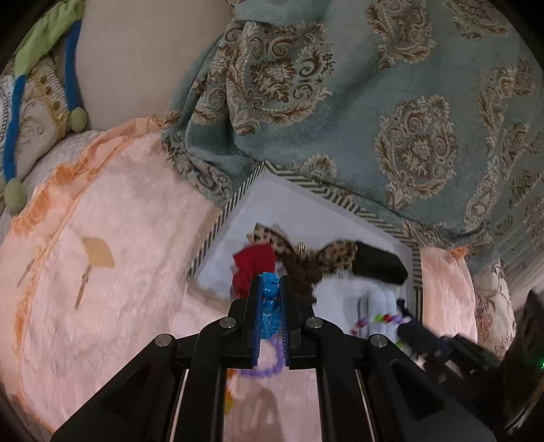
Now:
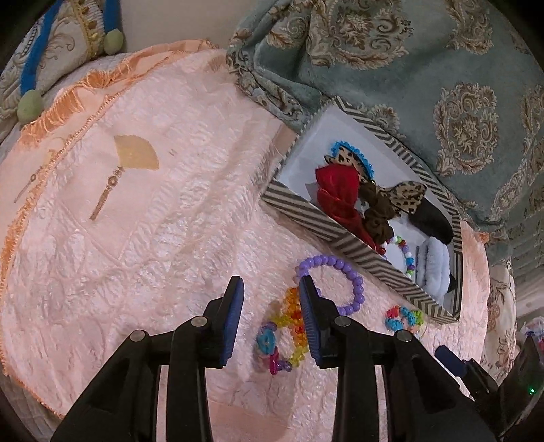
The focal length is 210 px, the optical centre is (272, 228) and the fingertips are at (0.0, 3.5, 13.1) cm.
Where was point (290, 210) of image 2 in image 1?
[210, 296]
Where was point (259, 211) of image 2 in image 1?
[189, 298]
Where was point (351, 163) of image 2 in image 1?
[269, 240]
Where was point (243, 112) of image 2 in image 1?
[179, 199]
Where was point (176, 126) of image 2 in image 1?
[125, 225]
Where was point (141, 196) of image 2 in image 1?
[106, 290]
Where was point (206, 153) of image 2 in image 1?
[147, 249]
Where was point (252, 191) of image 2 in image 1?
[180, 283]
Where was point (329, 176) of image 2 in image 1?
[244, 260]
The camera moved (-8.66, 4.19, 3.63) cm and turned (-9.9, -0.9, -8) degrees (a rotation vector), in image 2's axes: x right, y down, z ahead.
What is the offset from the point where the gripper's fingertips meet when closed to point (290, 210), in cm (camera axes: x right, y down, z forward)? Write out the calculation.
Same point in image 1: (210, 296)
Lens distortion: too large to triangulate
Depth ~ 18.3 cm
Right of the camera = (x - centre x) * depth / focal length = (290 - 272) * 18.3 / 210 = 1.6 cm
Down from the camera = (y - centre y) * depth / focal length = (210 - 228) * 18.3 / 210 = -1.6 cm
From the fingertips = (right, down, depth) - fingertips = (1.6, -1.6, 18.3) - (0.0, 3.5, 13.1) = (1.6, -5.1, 5.2) cm
Between the fingers? no
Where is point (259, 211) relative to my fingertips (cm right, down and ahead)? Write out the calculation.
Same point in image 1: (189, 298)
Lens distortion: too large to triangulate
Depth ~ 18.7 cm
Right of the camera = (x - centre x) * depth / focal length = (259 - 272) * 18.7 / 210 = -1.2 cm
Down from the camera = (y - centre y) * depth / focal length = (211 - 228) * 18.7 / 210 = -1.5 cm
From the fingertips = (right, down, depth) - fingertips = (-1.2, -1.5, 18.7) - (0.0, 3.5, 13.1) = (-1.2, -5.0, 5.6) cm
Between the fingers? no
